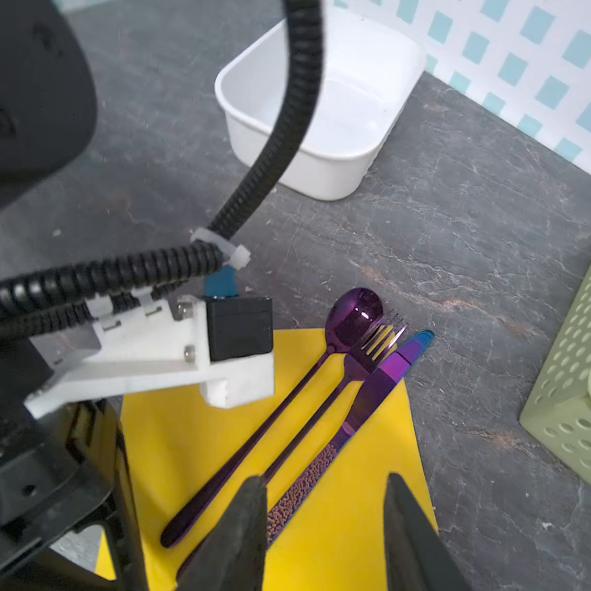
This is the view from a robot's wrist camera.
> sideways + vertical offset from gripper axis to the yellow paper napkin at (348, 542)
1.7 cm to the right, 13.8 cm down.
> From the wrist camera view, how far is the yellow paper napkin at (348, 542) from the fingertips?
15.6 cm.
